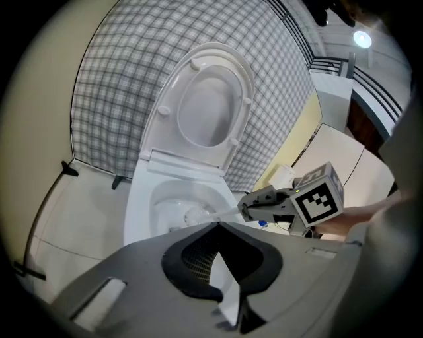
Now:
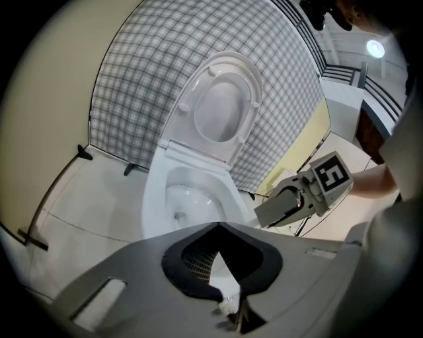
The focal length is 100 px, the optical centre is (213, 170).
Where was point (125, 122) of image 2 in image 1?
[107, 132]
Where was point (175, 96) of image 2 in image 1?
[156, 98]
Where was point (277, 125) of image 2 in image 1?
[270, 120]
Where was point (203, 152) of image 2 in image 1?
[192, 160]
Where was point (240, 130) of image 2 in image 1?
[232, 131]
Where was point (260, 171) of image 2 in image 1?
[256, 170]
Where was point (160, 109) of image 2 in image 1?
[142, 113]
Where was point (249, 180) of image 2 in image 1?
[245, 180]
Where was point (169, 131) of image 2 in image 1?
[150, 139]
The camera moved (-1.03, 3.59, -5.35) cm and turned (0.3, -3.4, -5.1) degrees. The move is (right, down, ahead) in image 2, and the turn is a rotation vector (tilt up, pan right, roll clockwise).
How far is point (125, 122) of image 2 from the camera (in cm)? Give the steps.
In image 1: (107, 132)
Lens distortion: too large to triangulate
Depth ≈ 51.1 cm
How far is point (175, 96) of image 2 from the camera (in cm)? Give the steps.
In image 1: (156, 98)
Lens distortion: too large to triangulate
Depth ≈ 50.7 cm
